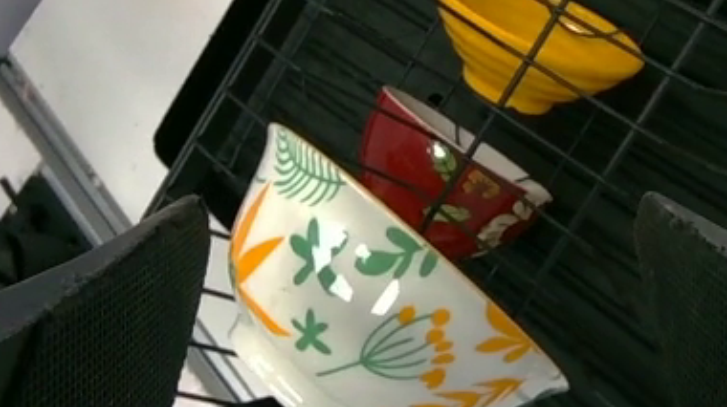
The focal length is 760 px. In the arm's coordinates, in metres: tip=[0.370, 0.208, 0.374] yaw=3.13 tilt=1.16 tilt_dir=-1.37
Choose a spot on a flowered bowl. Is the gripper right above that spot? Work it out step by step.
Flowered bowl: at (375, 300)
Where the gripper would land: (680, 246)
Offset right in the image ≈ -0.028 m
Offset up in the image ≈ -0.023 m
Image right, in the arm's axes = (cos(yaw), sin(yaw)) = (cos(3.13), sin(3.13)) = (-1.000, 0.012)
Image up, in the arm's axes = (-sin(yaw), cos(yaw)) = (-0.012, -1.000)
Move = offset right · image right + offset up · image up = -0.028 · (-1.000, 0.012) + (-0.023) · (-0.012, -1.000) = (0.028, 0.023) m
Target = tip + move = (0.370, 0.208) + (0.028, 0.023) = (0.398, 0.231) m
Distance to move = √(0.028² + 0.023²) = 0.036 m
Lined up (within 0.02 m)? 0.036 ≥ 0.02, so no
